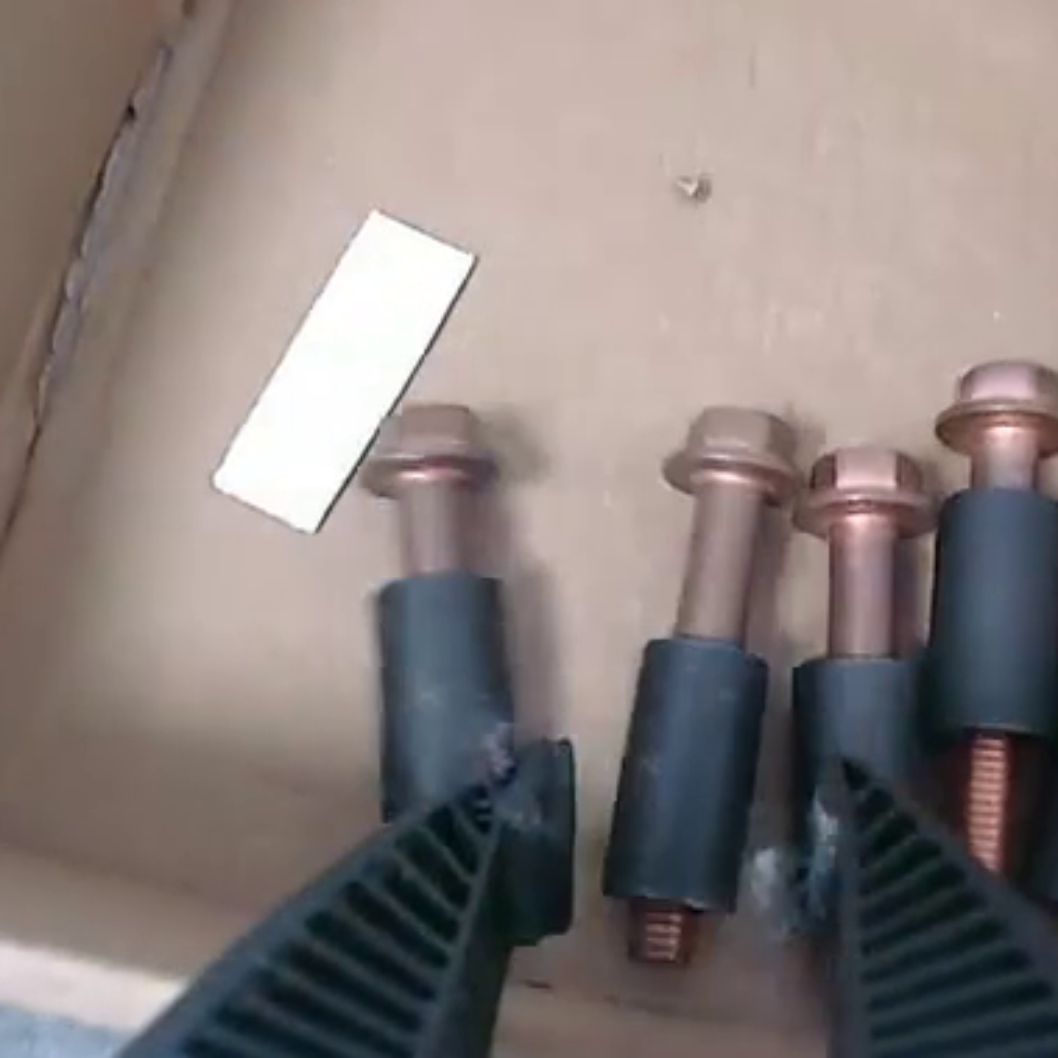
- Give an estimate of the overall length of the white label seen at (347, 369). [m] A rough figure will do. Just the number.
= 0.05
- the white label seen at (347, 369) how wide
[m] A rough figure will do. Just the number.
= 0.02
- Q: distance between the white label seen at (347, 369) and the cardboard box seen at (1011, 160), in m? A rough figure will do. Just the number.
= 0.11
